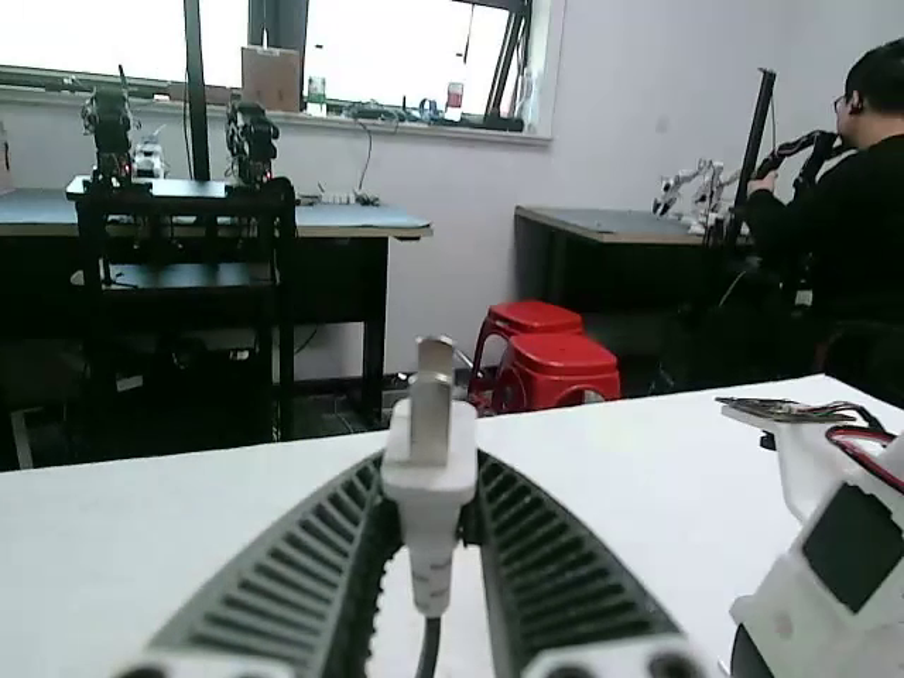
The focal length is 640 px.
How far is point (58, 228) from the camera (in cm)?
103.1
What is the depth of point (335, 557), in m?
0.096
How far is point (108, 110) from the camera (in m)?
0.932
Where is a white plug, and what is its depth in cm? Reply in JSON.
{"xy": [431, 448], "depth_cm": 11.6}
